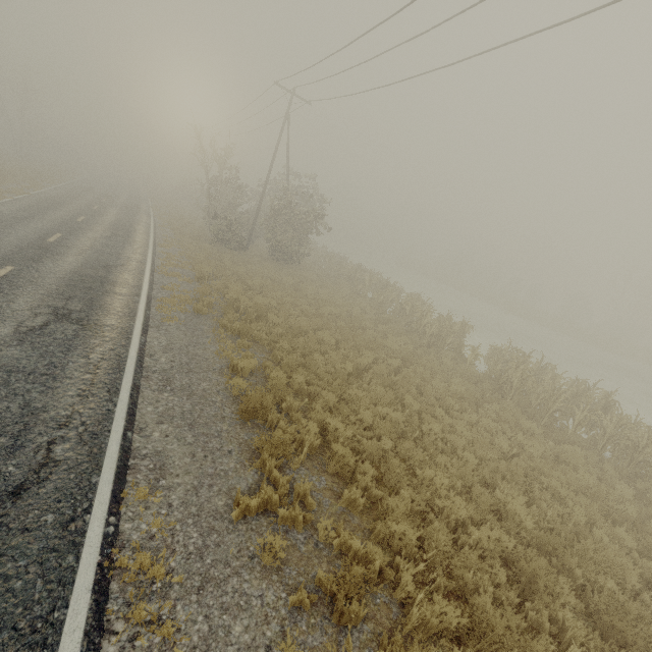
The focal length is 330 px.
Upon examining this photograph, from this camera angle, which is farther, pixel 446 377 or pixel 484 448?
pixel 446 377

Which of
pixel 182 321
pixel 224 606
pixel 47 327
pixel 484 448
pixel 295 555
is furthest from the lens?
pixel 182 321

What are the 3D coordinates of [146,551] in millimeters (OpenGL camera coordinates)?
(-2256, -2831, -4090)

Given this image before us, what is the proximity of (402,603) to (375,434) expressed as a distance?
3.67m

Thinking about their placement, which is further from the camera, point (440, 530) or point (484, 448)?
point (484, 448)

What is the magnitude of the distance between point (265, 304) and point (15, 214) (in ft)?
42.9

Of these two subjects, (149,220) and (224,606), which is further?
(149,220)

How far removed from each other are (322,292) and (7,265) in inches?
539

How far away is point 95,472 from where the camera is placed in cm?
472

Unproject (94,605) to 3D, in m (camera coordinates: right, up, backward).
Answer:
(-2.41, -2.91, -3.39)

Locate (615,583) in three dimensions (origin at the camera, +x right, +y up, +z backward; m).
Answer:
(5.28, -4.68, -5.93)

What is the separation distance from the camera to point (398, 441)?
25.7 ft

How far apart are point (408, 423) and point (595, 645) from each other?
479cm

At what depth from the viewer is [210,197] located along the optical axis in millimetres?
27625

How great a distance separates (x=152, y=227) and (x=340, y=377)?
837 inches

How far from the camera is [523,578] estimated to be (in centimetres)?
500

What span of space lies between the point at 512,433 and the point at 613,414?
4.66 meters

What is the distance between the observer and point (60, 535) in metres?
3.84

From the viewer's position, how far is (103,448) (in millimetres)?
5133

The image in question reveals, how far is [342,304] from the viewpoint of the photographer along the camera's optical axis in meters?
18.3

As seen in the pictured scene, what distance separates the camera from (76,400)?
5848 mm

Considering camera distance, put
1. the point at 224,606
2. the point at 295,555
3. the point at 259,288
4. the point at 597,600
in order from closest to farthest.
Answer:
1. the point at 224,606
2. the point at 295,555
3. the point at 597,600
4. the point at 259,288
